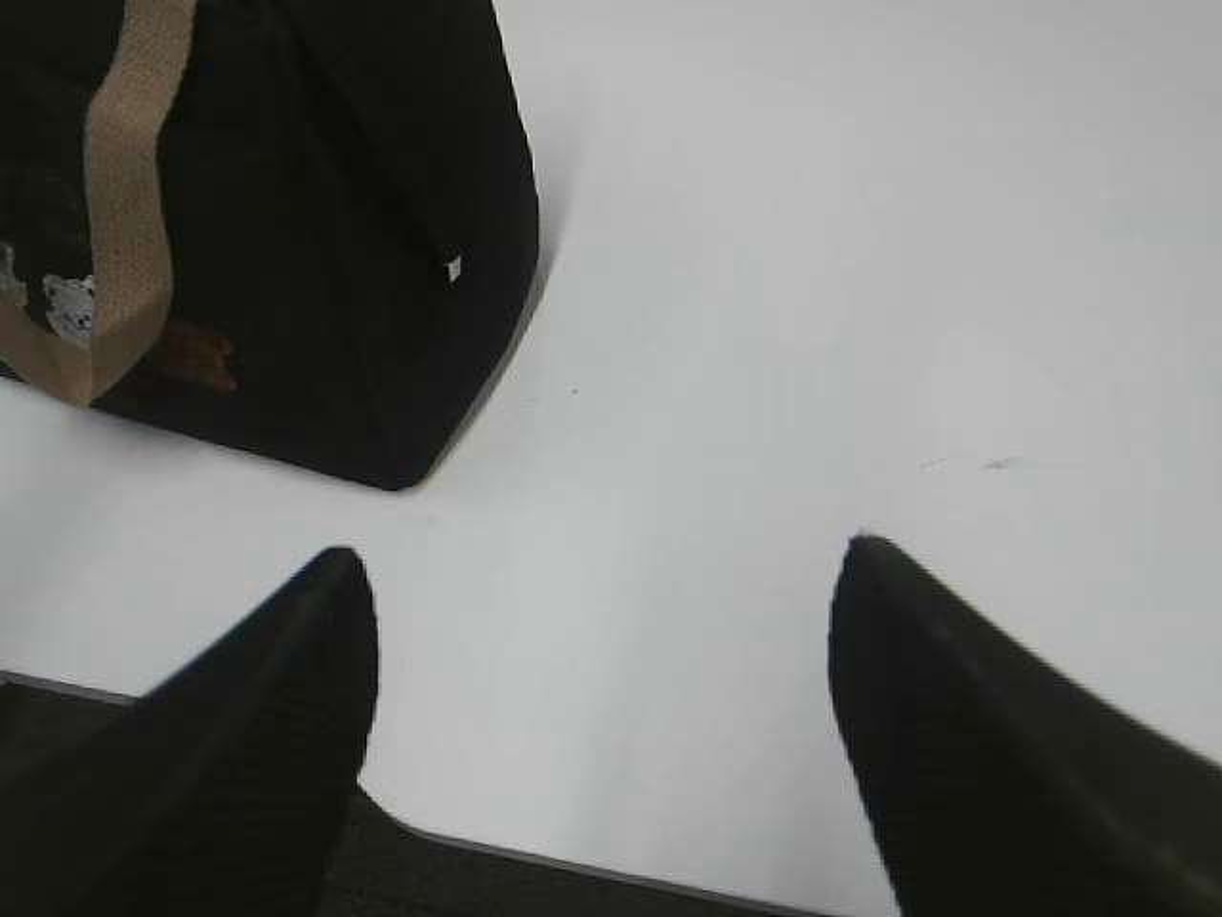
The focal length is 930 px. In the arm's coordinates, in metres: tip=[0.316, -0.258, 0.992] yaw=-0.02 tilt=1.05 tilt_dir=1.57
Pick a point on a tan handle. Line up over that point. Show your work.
Tan handle: at (128, 109)
Spot straight below the gripper: (624, 907)
Gap right in the image ≈ -0.138 m
Gap up in the image ≈ 0.190 m
Image right, in the arm's axes = (cos(yaw), sin(yaw)) = (cos(-0.02), sin(-0.02)) = (1.000, -0.020)
Image up, in the arm's axes = (-sin(yaw), cos(yaw)) = (0.020, 1.000)
Move = gap right * image right + gap up * image up = -0.138 * (1.000, -0.020) + 0.190 * (0.020, 1.000) = (-0.134, 0.193) m
Target = tip + move = (0.316, -0.258) + (-0.134, 0.193) = (0.182, -0.065) m
Length of the move = sqrt((-0.134)^2 + 0.193^2) = 0.235 m
Lined up before moving (within 0.02 m)? 0.235 >= 0.02, so no
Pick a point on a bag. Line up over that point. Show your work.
Bag: at (270, 201)
Spot straight below the gripper: (624, 907)
Gap right in the image ≈ -0.108 m
Gap up in the image ≈ 0.188 m
Image right, in the arm's axes = (cos(yaw), sin(yaw)) = (cos(-0.02), sin(-0.02)) = (1.000, -0.020)
Image up, in the arm's axes = (-sin(yaw), cos(yaw)) = (0.020, 1.000)
Move = gap right * image right + gap up * image up = -0.108 * (1.000, -0.020) + 0.188 * (0.020, 1.000) = (-0.104, 0.190) m
Target = tip + move = (0.316, -0.258) + (-0.104, 0.190) = (0.212, -0.068) m
Length of the move = sqrt((-0.104)^2 + 0.190^2) = 0.217 m
Lined up before moving (within 0.02 m)? 0.217 >= 0.02, so no
